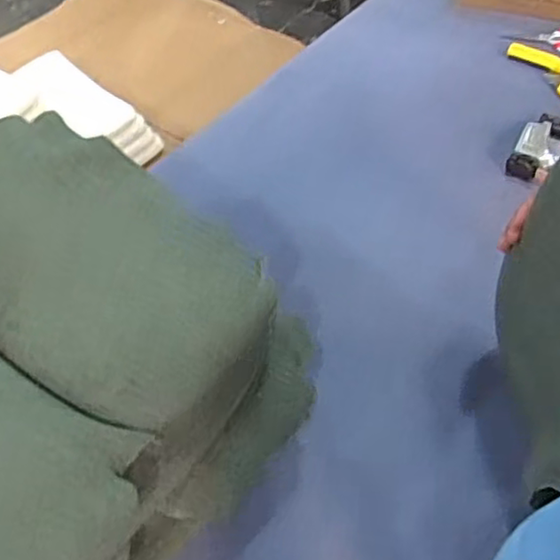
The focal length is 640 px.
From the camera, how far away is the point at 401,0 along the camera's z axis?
4.076 feet

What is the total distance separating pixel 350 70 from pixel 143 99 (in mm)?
1185

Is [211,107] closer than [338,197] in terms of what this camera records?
No

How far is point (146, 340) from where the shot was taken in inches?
23.40

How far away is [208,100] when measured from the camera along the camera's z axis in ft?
7.137

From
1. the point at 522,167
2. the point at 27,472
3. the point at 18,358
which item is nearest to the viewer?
the point at 27,472

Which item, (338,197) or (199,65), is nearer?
(338,197)

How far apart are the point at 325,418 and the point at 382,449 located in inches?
3.02

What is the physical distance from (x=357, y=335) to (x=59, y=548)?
1.518 ft

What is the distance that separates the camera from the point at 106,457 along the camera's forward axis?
540mm

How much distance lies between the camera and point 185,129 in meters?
2.140

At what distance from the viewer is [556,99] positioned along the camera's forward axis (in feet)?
3.265

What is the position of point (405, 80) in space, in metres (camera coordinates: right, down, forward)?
(0.219, -0.350, 1.097)

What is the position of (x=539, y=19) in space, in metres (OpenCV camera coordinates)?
(0.468, -0.471, 1.115)

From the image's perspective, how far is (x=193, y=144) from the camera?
111.3 centimetres

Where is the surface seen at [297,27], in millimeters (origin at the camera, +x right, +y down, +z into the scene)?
(73, -1037, 2583)

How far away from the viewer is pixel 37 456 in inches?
20.91

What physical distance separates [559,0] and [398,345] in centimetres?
71.4

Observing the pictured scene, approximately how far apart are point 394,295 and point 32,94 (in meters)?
1.227

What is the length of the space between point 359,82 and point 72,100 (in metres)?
0.977

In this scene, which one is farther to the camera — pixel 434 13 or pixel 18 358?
pixel 434 13

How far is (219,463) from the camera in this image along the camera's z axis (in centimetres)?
61.8

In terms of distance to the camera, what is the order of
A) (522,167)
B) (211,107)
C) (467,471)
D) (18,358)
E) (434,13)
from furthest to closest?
(211,107) → (434,13) → (522,167) → (467,471) → (18,358)
